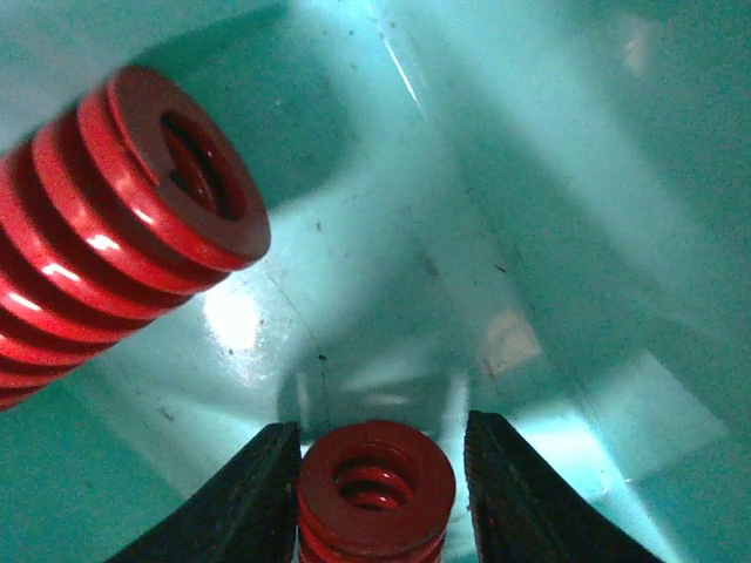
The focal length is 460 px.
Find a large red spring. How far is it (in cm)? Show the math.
Pixel: (377, 487)
Edges: (298, 492), (454, 492)
Apparent span = 454 - 298 = 156 px
Actual span ≈ 2.8 cm
Depth = focal length · actual span / apparent span = 460 · 2.8 / 156 = 8.3 cm
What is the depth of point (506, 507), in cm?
6.5
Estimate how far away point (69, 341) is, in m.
0.06
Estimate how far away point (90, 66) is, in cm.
7.1
